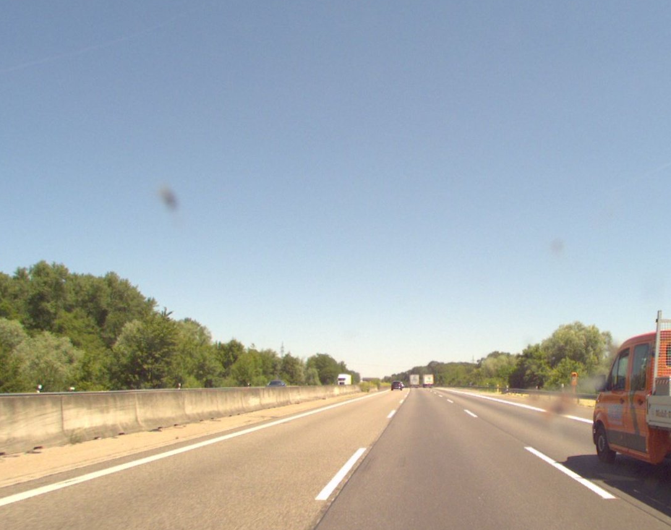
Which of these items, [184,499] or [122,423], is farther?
[122,423]

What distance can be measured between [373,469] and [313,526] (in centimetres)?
391

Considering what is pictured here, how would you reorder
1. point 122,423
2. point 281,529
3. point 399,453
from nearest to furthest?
point 281,529
point 399,453
point 122,423

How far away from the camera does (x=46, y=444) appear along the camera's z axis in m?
13.8

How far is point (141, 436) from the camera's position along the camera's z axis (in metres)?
16.2

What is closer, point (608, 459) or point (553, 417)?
point (608, 459)

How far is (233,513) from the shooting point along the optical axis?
6619 millimetres

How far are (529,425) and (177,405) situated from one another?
11973 mm

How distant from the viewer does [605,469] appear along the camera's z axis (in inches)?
353

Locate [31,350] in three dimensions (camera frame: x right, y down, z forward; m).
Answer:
(-33.78, 10.03, 72.52)

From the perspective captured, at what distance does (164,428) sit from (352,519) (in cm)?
1393

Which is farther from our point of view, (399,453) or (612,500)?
(399,453)

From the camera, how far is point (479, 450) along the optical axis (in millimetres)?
11820

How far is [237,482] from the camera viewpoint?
28.9ft

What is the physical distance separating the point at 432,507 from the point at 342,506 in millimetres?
1077

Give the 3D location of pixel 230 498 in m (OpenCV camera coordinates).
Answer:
(-1.31, 2.93, 7.50)

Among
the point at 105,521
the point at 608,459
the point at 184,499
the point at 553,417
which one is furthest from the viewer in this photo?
the point at 553,417

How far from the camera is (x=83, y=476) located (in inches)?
384

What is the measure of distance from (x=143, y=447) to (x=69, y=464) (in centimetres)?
277

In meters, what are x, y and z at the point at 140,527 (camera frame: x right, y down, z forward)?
(-1.97, 2.67, 6.11)

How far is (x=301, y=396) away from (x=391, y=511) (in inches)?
1422

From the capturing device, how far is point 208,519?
6380 mm

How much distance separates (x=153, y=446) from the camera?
13.9 meters
